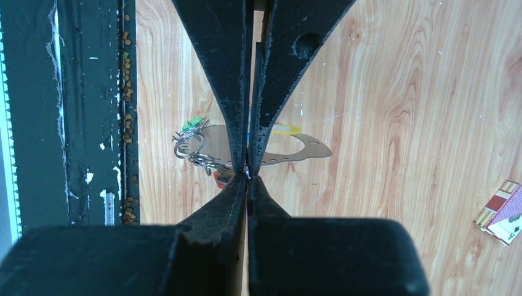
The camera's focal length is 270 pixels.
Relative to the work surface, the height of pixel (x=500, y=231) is 2.1 cm.
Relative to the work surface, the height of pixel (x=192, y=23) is 27.0 cm.
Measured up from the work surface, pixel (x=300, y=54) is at 26.7 cm.
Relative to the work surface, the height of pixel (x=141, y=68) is 0.0 cm.
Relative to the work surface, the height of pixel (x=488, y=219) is 1.5 cm.
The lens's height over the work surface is 34.6 cm.
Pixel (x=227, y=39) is 26.8 cm above the work surface.
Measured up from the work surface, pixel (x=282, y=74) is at 26.1 cm.
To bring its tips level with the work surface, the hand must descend 20.4 cm.
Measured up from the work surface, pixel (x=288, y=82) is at 26.0 cm.
